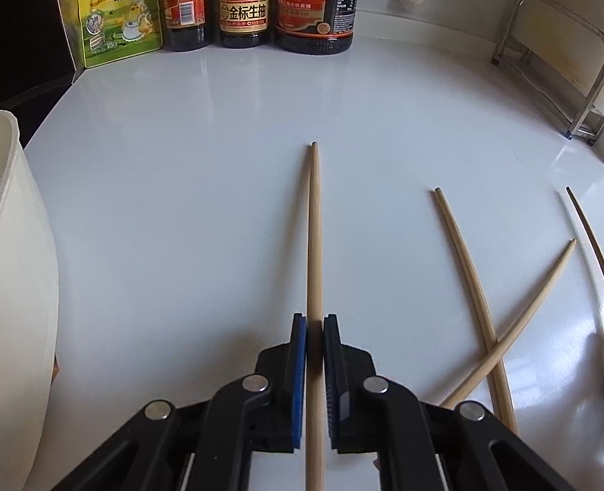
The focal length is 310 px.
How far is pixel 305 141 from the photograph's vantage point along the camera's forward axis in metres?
0.224

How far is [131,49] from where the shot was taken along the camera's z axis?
318mm

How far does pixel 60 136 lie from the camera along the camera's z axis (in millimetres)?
228

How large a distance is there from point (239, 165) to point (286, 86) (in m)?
0.122

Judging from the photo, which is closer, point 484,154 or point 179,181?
point 179,181

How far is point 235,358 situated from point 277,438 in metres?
0.078

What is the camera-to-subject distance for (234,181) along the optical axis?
0.198 m

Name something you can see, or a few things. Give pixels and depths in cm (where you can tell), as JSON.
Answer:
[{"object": "white bowl", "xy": [13, 260]}, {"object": "yellow pouch", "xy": [121, 9], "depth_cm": 27.6}, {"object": "wooden chopstick", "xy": [313, 235], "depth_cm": 15.7}]

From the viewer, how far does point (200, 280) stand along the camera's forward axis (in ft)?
0.517

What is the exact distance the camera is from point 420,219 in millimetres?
190

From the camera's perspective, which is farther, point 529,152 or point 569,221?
point 529,152

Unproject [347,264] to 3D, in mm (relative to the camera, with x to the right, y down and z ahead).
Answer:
(25, 10, 168)

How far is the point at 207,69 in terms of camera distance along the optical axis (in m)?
0.292

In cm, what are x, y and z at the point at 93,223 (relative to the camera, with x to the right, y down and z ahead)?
(-13.8, -1.4, 17.3)

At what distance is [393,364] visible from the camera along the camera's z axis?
5.45 inches

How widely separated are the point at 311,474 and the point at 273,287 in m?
0.092

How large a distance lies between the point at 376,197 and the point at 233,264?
100mm

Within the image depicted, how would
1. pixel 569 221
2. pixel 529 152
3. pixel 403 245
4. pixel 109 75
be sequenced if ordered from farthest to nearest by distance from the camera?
pixel 109 75 → pixel 529 152 → pixel 569 221 → pixel 403 245
